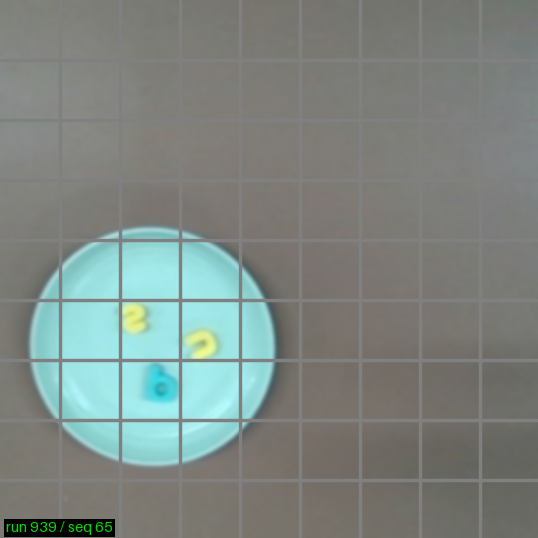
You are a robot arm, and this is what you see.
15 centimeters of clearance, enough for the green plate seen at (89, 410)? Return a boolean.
false

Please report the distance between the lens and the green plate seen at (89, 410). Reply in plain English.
The depth of the green plate seen at (89, 410) is 56.9 centimeters.

